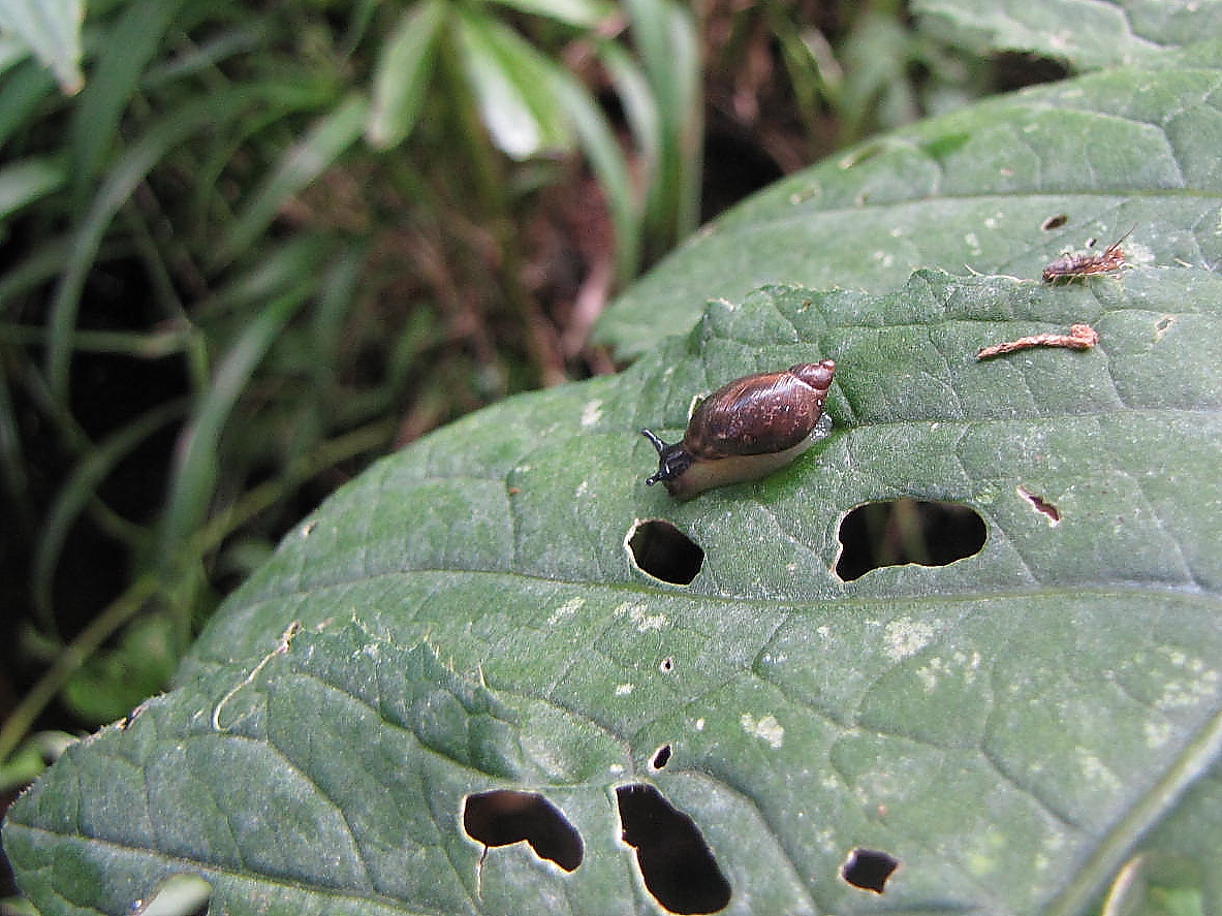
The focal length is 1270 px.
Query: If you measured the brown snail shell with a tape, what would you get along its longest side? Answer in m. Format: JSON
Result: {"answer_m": 0.02}
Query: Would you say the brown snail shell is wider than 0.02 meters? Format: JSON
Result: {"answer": false}
